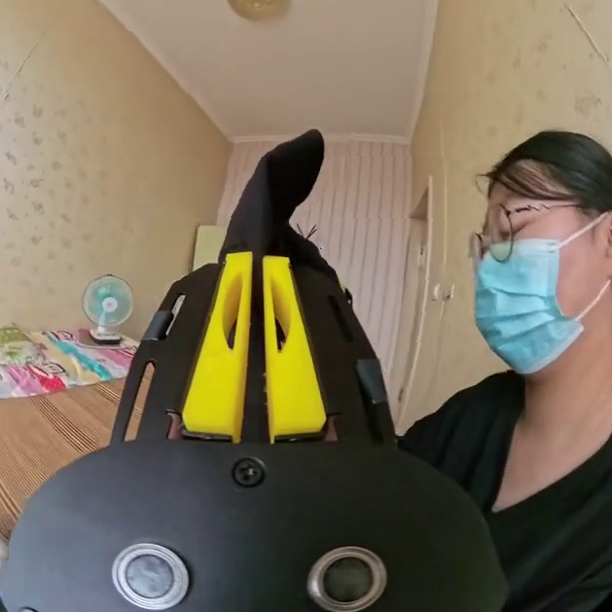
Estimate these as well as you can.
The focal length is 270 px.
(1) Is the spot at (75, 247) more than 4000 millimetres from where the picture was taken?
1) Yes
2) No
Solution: 2
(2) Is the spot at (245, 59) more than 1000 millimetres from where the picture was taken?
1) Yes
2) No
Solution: 1
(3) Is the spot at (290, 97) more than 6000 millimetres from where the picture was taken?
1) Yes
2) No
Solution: 2
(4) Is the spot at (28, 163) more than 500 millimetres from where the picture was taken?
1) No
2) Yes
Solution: 2
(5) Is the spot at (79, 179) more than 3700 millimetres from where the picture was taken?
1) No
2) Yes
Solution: 1
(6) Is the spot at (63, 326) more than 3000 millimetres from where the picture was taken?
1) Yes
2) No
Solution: 2
